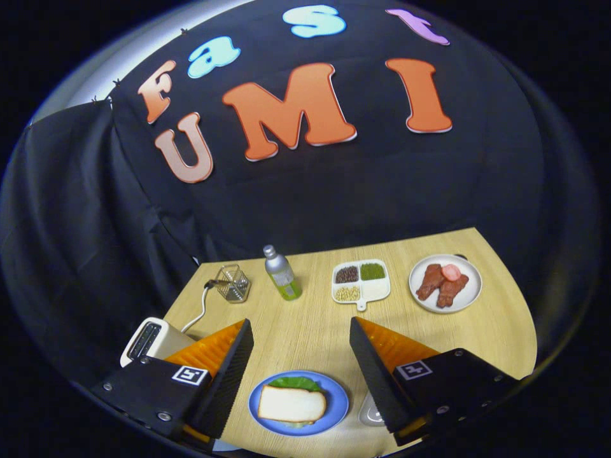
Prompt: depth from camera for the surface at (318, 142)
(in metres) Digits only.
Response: 0.585

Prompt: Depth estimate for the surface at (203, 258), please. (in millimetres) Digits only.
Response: 1158

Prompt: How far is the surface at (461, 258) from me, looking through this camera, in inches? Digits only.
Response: 19.4

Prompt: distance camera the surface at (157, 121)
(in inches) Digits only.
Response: 23.3

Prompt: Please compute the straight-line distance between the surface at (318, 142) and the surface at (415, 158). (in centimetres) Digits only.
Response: 30.4

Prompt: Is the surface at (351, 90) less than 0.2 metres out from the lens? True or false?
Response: False.

